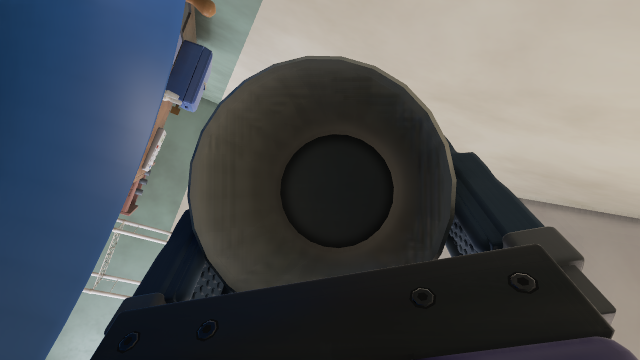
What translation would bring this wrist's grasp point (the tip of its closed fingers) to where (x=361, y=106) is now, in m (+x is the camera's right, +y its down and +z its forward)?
(0.013, -0.027, -0.026)

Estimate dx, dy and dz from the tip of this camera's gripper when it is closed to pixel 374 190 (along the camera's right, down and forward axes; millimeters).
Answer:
(27, 9, 23)

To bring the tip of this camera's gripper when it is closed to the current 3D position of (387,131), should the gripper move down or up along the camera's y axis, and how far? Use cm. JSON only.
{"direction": "up", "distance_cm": 1.8}

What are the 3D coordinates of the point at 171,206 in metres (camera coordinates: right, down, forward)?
(-1.165, 0.208, 2.435)

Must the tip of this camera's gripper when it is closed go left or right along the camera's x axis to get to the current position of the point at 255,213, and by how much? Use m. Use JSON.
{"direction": "left", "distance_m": 0.034}

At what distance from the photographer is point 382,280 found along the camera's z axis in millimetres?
63

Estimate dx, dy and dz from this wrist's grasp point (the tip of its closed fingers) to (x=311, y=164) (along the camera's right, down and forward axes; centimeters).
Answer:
(-0.9, -0.6, 2.8)

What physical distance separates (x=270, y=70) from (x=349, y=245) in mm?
110

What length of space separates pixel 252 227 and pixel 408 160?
2.89 inches

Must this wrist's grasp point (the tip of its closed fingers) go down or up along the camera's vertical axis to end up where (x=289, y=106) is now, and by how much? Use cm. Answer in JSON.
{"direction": "up", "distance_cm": 2.8}

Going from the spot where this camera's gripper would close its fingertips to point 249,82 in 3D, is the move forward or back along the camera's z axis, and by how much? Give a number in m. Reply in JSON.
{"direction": "back", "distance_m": 0.052}

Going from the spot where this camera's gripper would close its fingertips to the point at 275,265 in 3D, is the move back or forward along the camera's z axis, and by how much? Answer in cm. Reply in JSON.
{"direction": "back", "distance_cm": 2.6}

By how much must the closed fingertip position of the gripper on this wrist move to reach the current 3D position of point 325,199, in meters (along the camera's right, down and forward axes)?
(-0.001, 0.014, 0.026)

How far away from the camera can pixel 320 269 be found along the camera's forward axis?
0.140 m

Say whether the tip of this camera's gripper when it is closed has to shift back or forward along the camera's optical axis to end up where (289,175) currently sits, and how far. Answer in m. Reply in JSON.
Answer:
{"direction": "forward", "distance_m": 0.030}

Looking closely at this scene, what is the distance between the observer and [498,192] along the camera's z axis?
0.091 m

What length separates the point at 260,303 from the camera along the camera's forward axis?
0.066 m

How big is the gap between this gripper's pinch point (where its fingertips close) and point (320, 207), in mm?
33

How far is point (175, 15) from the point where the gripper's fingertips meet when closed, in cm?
16.0

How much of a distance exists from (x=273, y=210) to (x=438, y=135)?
0.332 feet
